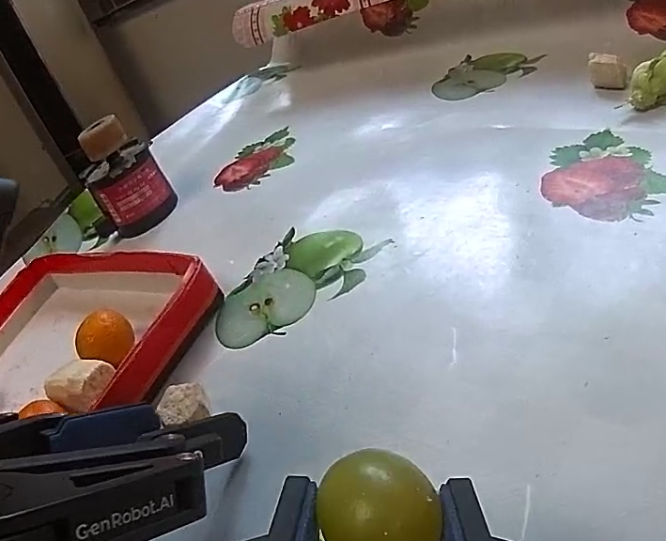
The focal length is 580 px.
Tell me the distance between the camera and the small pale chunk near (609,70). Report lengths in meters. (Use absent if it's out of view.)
0.348
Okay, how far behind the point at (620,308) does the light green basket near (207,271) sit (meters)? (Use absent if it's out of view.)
absent
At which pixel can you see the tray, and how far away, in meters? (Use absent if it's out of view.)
(178,315), 0.286 meters
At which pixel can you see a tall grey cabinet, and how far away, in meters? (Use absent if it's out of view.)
absent
